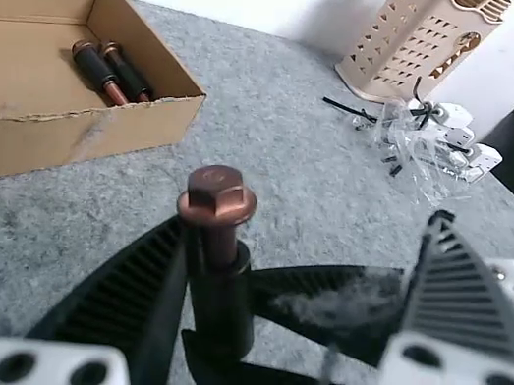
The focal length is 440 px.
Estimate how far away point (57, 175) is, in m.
0.27
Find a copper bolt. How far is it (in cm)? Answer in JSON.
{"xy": [217, 202], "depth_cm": 10.6}
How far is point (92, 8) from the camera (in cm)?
38.7
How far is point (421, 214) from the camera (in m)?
0.45
